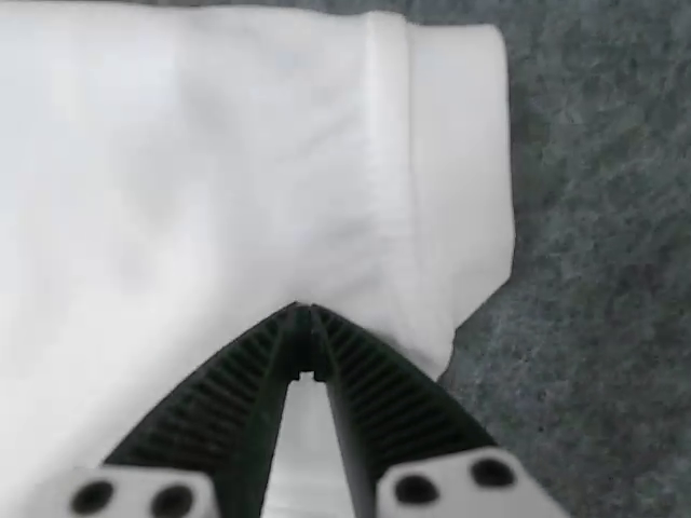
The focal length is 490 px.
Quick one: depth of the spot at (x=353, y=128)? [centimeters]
Looks like 10.5 centimeters.
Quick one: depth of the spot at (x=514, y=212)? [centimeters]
Looks like 11.4 centimeters.
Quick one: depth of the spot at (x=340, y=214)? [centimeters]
Looks like 11.2 centimeters.
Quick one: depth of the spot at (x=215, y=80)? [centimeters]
Looks like 10.4 centimeters.
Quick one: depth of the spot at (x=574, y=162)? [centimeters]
Looks like 11.1 centimeters.
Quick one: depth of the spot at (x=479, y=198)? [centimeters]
Looks like 11.0 centimeters.
